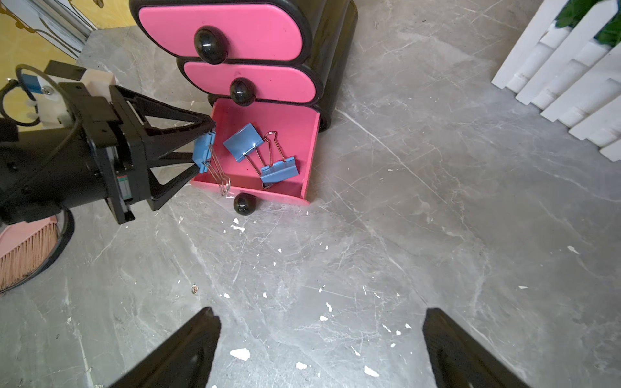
Q: If the gripper moved left, as seen from its wrist camera, would that carry it toward the blue metal binder clip at (202, 152)?
A: Yes
Q: Which direction, right or left, do you sweep the blue metal binder clip at (202, 152) to get it closer to the gripper, as the camera sees it?
A: Right
